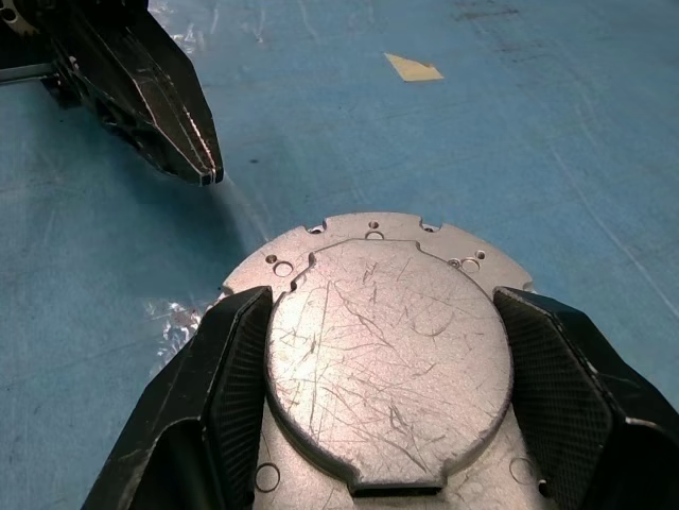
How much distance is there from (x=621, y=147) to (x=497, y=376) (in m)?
0.203

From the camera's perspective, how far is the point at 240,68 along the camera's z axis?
22.0 centimetres

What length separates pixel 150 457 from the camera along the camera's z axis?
5.6 cm

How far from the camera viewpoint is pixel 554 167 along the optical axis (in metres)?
0.206

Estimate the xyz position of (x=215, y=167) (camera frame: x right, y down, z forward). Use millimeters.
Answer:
(-33, -25, 116)

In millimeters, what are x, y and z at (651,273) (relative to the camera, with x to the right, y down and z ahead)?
(132, 6, 173)

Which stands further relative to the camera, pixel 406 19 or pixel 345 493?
pixel 406 19

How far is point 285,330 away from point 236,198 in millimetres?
95

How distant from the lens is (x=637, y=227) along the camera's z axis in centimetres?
18.7

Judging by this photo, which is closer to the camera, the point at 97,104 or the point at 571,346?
the point at 571,346

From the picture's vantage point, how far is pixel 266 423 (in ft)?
0.278

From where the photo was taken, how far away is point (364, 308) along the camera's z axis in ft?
0.310

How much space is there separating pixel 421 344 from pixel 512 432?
24 mm

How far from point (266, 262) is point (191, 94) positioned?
57 mm

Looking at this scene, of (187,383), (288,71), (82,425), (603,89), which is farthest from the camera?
(603,89)

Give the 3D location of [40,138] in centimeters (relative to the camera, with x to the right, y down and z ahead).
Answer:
(-12.8, -5.2, 17.9)

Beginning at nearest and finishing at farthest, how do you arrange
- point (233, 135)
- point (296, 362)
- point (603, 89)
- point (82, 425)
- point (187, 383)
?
point (187, 383), point (296, 362), point (82, 425), point (233, 135), point (603, 89)

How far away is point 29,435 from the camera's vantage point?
4.67 inches

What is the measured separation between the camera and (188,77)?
0.126 meters

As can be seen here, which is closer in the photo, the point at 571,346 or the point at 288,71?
the point at 571,346

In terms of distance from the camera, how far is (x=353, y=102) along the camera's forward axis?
21.4 cm

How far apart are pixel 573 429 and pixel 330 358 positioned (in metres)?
0.045

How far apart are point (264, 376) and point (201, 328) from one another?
0.017 metres
